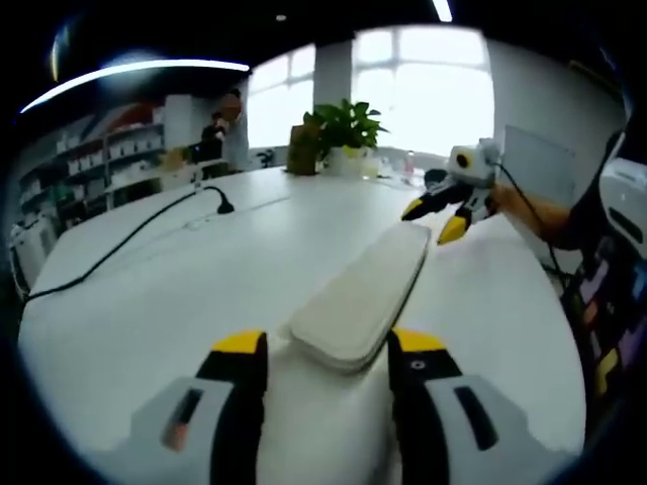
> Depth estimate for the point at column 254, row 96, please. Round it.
128 in
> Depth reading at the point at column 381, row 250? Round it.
8 in
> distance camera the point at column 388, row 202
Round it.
20 in
